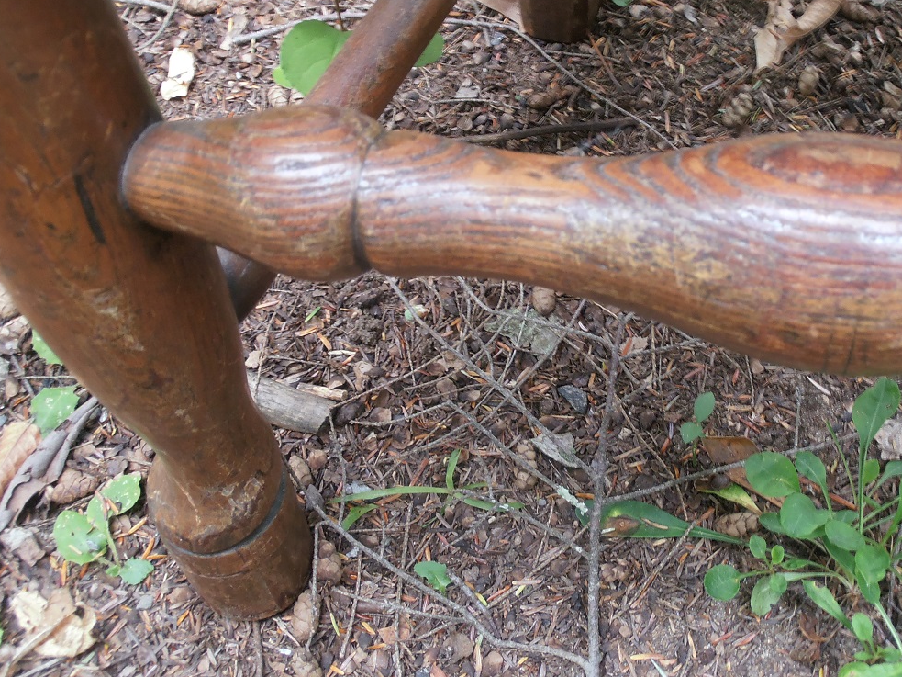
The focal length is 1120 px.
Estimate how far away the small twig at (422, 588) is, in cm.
39.0
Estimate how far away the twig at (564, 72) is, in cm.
63.8
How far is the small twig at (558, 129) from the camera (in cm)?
60.1
